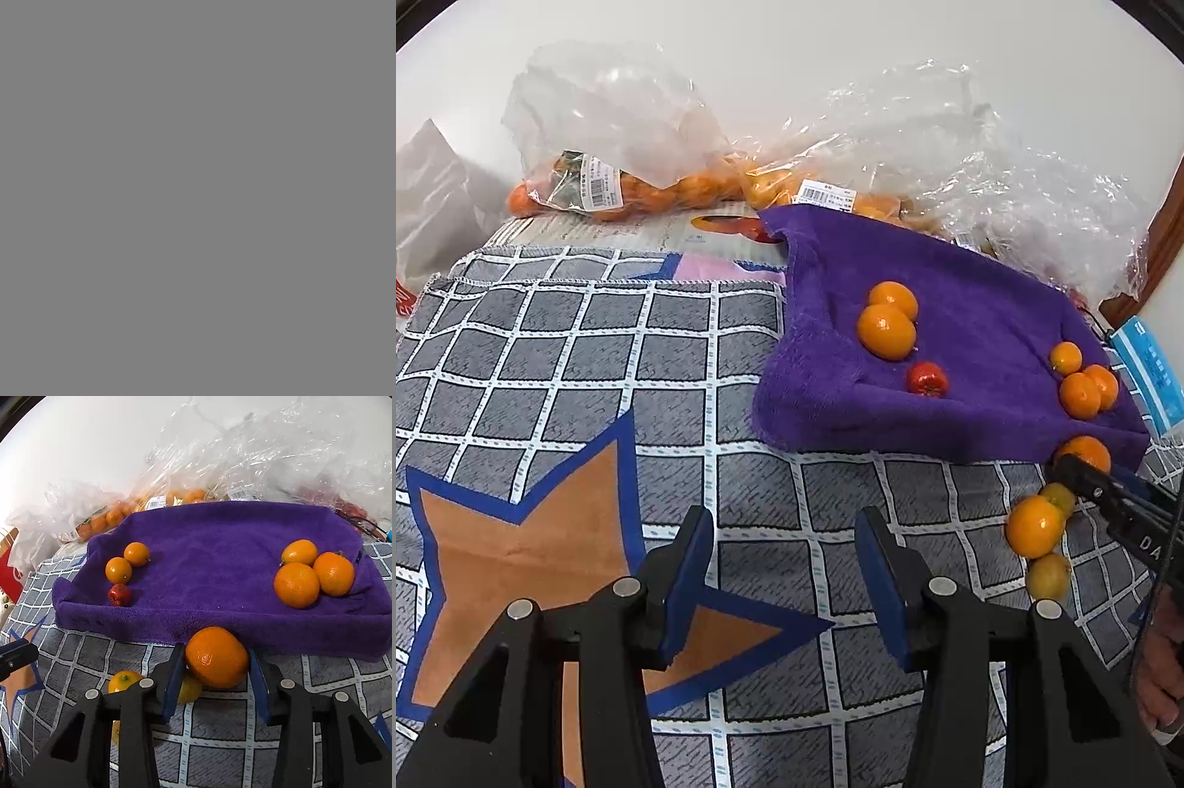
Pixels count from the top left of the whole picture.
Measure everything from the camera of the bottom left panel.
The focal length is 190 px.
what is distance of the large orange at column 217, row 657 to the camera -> 9.7 cm.
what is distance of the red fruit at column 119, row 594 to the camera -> 17.7 cm.
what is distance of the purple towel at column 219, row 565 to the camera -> 20.3 cm.
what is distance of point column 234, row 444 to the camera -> 24.7 cm.
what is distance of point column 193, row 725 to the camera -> 10.3 cm.
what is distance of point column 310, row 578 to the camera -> 13.0 cm.
